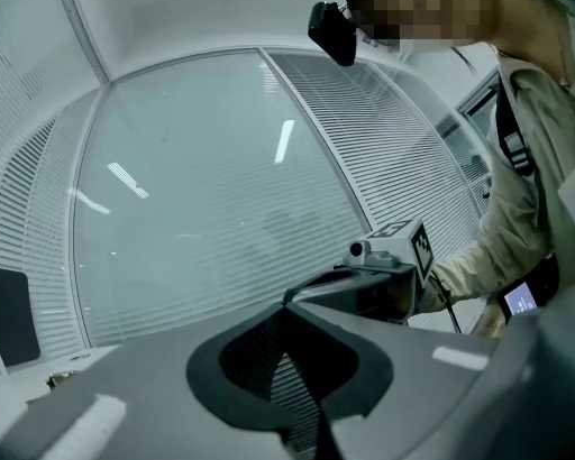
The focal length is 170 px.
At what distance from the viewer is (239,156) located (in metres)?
0.59

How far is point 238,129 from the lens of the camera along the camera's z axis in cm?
60.8

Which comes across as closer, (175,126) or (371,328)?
(371,328)

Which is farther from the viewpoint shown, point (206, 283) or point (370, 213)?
point (370, 213)

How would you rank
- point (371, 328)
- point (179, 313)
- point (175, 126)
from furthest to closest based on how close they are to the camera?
point (175, 126) → point (179, 313) → point (371, 328)

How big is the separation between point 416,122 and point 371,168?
695mm

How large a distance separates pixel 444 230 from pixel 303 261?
77.7 centimetres

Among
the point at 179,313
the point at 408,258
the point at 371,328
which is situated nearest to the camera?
the point at 371,328

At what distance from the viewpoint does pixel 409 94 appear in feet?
3.19

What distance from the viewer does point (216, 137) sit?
58.7cm

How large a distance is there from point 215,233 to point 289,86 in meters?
0.78

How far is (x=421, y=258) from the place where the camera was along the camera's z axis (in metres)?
0.18

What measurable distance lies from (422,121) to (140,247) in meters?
1.73

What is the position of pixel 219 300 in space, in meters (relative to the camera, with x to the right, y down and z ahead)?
(-0.210, 0.219, 0.484)

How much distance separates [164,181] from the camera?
52.2 centimetres

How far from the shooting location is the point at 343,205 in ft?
2.01

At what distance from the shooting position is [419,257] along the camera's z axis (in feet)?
0.58

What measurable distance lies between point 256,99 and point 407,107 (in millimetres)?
1049

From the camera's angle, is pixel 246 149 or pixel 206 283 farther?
pixel 246 149

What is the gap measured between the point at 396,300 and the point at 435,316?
767mm

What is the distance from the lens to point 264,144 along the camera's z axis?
61.1cm

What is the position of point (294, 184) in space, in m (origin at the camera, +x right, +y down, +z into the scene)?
(0.026, -0.164, 0.597)

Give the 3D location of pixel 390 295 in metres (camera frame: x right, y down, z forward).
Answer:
(0.109, 0.070, 0.158)
